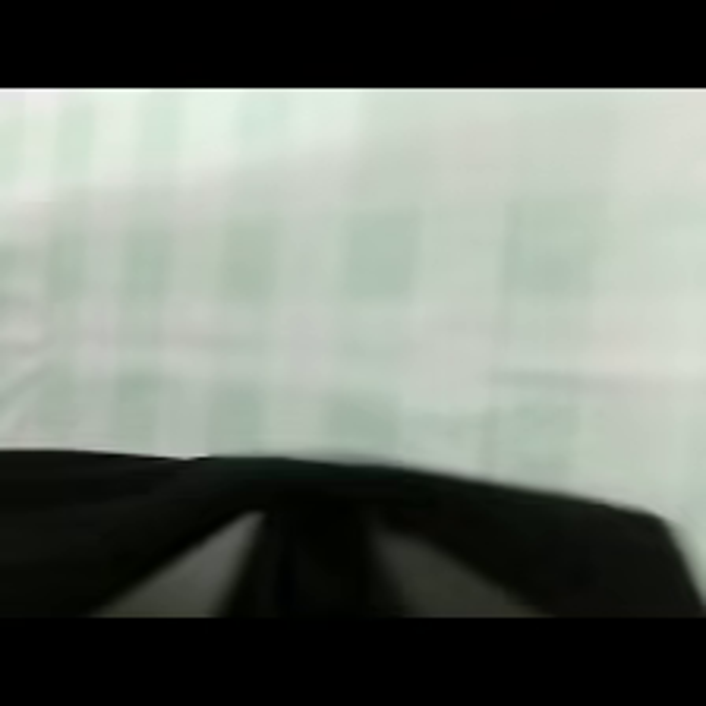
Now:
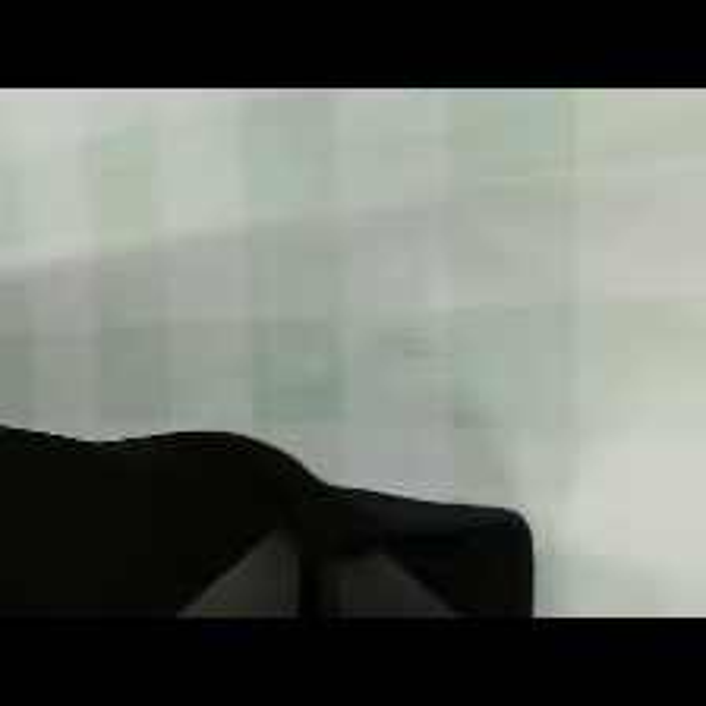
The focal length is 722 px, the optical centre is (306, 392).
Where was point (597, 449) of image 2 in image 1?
out of view
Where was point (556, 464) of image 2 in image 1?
out of view
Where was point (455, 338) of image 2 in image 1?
out of view
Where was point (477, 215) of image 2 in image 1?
out of view
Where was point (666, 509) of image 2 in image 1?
out of view
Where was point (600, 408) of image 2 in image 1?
out of view
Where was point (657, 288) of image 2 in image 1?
out of view
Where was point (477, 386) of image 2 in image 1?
out of view
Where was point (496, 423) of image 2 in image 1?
out of view
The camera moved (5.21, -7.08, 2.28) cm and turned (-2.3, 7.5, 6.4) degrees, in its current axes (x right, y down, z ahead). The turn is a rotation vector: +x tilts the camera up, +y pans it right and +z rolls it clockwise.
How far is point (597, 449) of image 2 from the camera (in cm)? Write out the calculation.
In image 1: out of view, so can't triangulate
Estimated depth ~ 22.1 cm
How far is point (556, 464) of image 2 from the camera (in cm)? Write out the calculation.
In image 1: out of view, so can't triangulate
Estimated depth ~ 22.7 cm
